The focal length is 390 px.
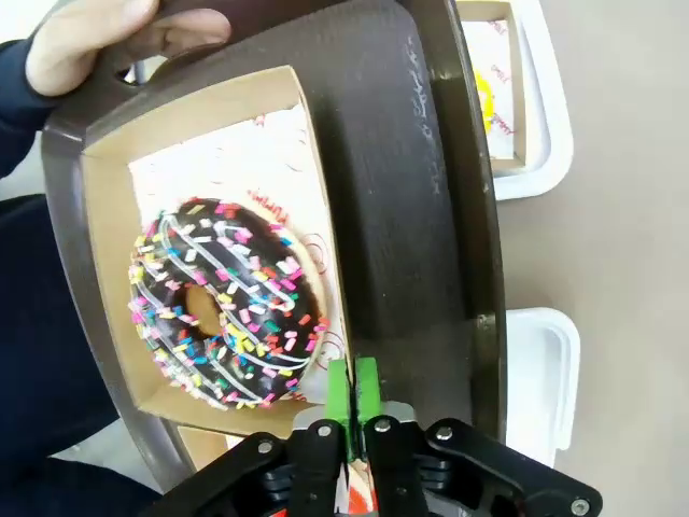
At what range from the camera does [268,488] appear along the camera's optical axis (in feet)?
0.30

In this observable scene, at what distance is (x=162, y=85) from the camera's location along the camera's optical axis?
0.19 m

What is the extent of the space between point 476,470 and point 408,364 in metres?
0.10

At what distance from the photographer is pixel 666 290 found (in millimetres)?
294

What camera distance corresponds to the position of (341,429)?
0.348 ft

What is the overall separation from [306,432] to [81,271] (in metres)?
0.22

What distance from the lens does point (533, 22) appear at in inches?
10.01

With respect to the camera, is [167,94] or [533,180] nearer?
[167,94]

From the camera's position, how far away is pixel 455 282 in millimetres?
160

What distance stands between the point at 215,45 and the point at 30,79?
0.11m

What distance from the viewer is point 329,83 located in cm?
15.5

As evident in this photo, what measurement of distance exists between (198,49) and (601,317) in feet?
1.33

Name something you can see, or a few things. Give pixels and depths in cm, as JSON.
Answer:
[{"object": "tray", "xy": [413, 214], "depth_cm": 15.8}]

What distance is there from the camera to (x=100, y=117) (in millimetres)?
212

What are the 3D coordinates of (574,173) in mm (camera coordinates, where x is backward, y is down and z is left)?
(-303, -81, -209)

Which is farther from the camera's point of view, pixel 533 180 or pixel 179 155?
pixel 533 180

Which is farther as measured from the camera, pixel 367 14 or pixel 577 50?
pixel 577 50

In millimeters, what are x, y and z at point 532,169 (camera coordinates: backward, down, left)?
(-297, -79, -160)
